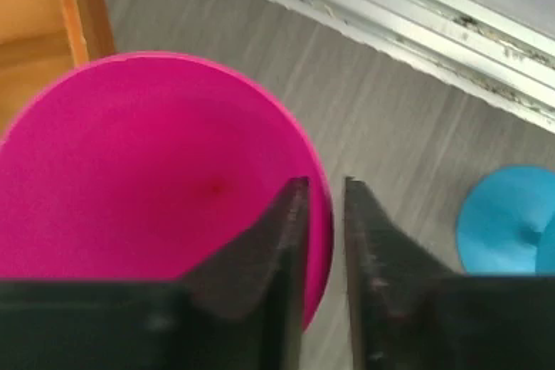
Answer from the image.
If you cut the picture in two and binned the half without the pink plastic cup, which half, right or left, did you bin? Answer: right
Suppose the planner flips the frame vertically. Which side, left or right, holds the pink plastic cup? Answer: left
